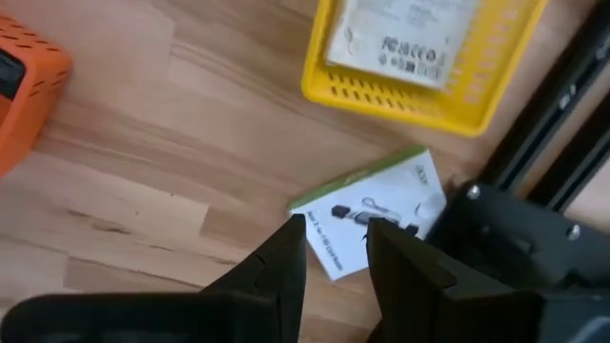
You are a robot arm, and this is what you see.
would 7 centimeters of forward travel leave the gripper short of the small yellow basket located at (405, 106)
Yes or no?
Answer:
Yes.
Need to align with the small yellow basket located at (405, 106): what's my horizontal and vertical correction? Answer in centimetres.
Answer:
It needs 4.7 centimeters to the right and 2.7 centimeters up.
